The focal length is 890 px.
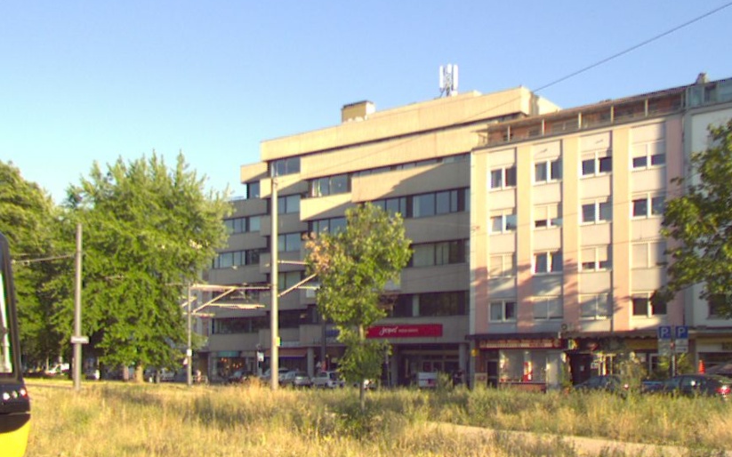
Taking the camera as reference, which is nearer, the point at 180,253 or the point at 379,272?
the point at 379,272

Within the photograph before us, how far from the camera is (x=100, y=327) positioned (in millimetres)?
67288

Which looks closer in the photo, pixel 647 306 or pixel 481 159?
pixel 647 306

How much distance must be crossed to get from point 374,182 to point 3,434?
64871 mm

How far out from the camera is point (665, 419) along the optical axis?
21234 millimetres

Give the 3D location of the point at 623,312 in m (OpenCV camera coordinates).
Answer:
(15.68, 5.07, 55.25)

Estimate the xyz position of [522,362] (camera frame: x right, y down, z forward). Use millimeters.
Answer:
(10346, 8695, 59282)

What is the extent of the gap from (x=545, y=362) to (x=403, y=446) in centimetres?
4457

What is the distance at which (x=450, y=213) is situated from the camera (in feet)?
233

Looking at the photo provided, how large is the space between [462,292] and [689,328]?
26.8 m

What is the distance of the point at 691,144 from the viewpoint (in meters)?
54.3

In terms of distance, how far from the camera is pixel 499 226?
202 ft

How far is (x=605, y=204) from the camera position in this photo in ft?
187

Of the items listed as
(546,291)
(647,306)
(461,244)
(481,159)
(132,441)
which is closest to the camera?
(132,441)

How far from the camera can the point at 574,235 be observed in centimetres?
5790

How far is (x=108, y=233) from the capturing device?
60.6m

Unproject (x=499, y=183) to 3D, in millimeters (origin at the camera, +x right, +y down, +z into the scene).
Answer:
(9011, -2872, 62326)

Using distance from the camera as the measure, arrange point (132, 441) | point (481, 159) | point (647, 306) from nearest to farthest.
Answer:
point (132, 441), point (647, 306), point (481, 159)

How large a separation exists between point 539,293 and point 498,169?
8859 millimetres

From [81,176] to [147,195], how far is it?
648 cm

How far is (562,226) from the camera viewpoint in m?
58.4

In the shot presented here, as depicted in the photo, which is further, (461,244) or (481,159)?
(461,244)

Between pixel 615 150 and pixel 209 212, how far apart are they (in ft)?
89.4
